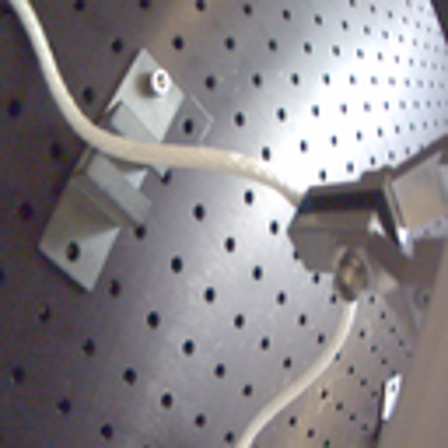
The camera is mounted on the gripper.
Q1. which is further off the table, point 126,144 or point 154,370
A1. Point 126,144.

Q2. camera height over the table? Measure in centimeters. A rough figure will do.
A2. 17 cm.

